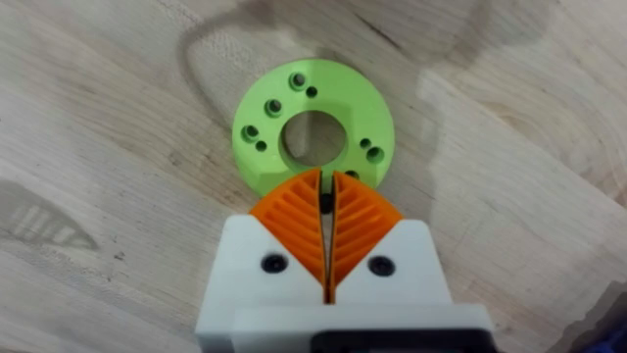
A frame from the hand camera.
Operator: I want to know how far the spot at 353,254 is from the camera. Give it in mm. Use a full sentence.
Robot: The spot at 353,254 has a depth from the camera of 147 millimeters.
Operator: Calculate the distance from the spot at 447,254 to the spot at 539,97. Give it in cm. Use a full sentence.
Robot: The distance from the spot at 447,254 to the spot at 539,97 is 11.6 centimeters.
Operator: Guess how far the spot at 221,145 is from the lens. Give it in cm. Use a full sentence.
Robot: The range from the camera to the spot at 221,145 is 22.1 centimeters.
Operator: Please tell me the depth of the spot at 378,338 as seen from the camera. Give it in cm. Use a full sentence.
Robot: The z-distance from the camera to the spot at 378,338 is 9.9 centimeters.
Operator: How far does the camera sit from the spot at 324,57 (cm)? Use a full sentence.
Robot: In this image, the depth of the spot at 324,57 is roughly 20.7 centimeters.
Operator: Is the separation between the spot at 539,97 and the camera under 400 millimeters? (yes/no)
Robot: Yes
